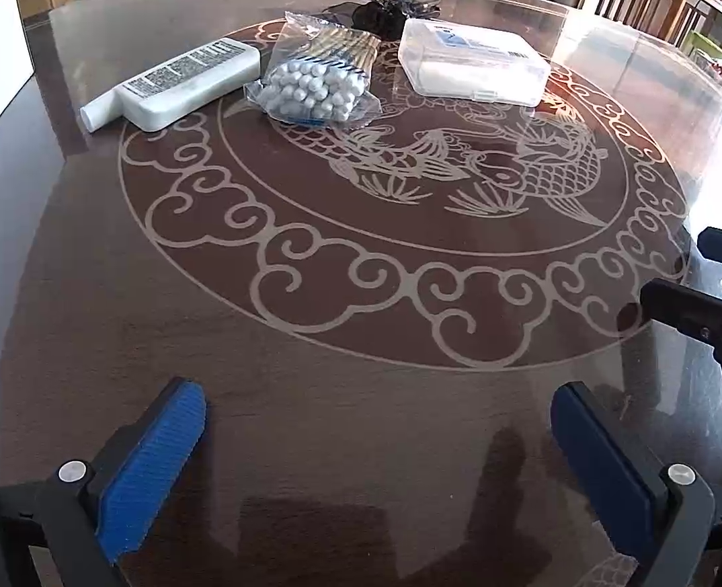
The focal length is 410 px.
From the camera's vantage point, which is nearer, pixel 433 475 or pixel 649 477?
pixel 649 477

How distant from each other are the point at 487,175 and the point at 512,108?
0.278 feet

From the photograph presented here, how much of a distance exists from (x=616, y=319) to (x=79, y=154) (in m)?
0.272

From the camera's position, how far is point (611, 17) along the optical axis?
1.612 meters

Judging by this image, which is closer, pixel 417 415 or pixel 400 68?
pixel 417 415

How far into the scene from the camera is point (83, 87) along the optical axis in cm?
21.3

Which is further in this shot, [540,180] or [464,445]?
[540,180]

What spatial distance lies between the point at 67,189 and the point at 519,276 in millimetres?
211

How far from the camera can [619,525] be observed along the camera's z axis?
6.4 cm

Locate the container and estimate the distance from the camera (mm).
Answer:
(477, 68), 216 mm

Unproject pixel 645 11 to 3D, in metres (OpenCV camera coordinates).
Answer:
(1.482, -1.444, 1.391)

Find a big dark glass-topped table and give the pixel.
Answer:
[359,472]

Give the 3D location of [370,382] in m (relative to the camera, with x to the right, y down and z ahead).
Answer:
(0.003, 0.028, 0.128)

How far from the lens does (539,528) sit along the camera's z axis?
0.342ft

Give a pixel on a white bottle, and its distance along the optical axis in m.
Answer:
[177, 85], 0.187 m

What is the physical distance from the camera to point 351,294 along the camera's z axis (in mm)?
145

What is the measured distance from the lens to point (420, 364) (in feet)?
0.436

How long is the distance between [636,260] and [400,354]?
0.437 ft

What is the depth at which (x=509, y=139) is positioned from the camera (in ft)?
0.702

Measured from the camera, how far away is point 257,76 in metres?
0.219
